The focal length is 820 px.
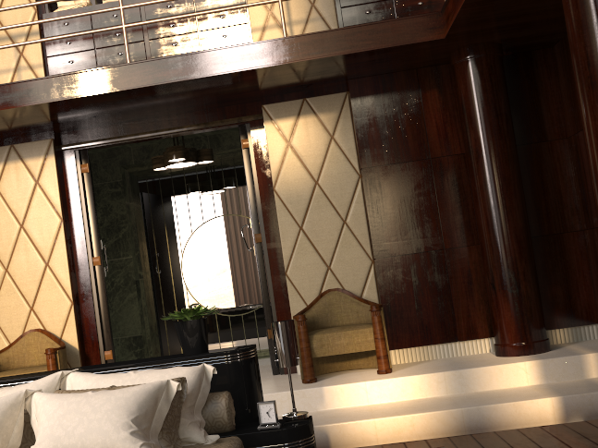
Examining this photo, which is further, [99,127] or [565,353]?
[99,127]

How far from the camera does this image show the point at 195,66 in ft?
16.2

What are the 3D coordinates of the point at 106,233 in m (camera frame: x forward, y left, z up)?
(7.24, 1.72, -0.08)

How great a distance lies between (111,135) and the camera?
5.82 m

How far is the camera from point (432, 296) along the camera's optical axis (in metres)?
5.47

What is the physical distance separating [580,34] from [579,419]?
2.15 metres

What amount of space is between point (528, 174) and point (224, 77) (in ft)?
6.87

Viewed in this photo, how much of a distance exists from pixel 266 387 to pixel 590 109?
2.80 m

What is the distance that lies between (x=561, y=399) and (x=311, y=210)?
206cm

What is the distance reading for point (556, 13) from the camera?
478 cm

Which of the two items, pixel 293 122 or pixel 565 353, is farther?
pixel 293 122

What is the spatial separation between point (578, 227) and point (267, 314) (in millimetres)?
2130

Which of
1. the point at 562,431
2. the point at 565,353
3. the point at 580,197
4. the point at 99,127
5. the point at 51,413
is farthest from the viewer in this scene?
the point at 99,127

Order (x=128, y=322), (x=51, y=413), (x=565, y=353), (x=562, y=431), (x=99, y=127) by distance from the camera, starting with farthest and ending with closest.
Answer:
1. (x=128, y=322)
2. (x=99, y=127)
3. (x=565, y=353)
4. (x=562, y=431)
5. (x=51, y=413)

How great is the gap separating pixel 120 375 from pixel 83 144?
3.03 m

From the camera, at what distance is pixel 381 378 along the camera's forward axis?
4858 mm

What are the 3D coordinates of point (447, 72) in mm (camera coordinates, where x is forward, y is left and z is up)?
(5563, -982, 1006)

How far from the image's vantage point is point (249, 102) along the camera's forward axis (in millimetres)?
5781

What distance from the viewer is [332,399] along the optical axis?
480cm

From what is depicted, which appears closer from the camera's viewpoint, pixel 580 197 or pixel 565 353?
pixel 565 353

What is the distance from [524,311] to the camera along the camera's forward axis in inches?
200

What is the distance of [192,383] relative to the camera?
10.1 feet

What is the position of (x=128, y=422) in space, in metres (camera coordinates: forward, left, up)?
(2.62, 0.55, -0.65)
